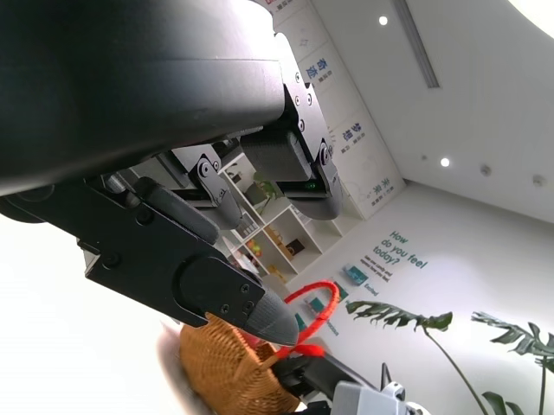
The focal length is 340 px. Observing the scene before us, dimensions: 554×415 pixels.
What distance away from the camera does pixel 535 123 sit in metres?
2.308

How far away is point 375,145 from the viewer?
161.08 inches

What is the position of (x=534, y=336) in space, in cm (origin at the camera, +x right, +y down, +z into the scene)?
(141.4, 72.5, 189.9)

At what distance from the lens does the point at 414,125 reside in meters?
3.413

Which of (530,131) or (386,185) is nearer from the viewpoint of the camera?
(530,131)

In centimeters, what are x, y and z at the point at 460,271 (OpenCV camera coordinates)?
(156.5, 56.6, 299.2)

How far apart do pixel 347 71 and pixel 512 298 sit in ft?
8.865

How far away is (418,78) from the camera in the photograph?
2939 millimetres

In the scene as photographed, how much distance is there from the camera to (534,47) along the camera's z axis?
1.992 metres

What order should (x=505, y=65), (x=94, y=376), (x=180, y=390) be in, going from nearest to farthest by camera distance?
(x=94, y=376) < (x=180, y=390) < (x=505, y=65)

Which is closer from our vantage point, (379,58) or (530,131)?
(530,131)

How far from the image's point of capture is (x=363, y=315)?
217.3 cm

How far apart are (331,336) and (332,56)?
291.9 centimetres

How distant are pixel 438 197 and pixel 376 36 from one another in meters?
1.827

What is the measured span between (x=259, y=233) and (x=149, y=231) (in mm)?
4216

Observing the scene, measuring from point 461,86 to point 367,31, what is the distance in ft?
3.314

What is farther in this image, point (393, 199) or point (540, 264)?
point (393, 199)

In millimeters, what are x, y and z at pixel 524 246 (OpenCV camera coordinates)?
(2008, 326, 2814)

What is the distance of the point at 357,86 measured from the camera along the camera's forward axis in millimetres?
3786

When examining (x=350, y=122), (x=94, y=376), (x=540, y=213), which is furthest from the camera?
(x=350, y=122)

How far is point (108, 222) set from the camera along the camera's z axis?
8.3 cm

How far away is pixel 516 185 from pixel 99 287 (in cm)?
326.4

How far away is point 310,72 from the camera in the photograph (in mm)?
3688
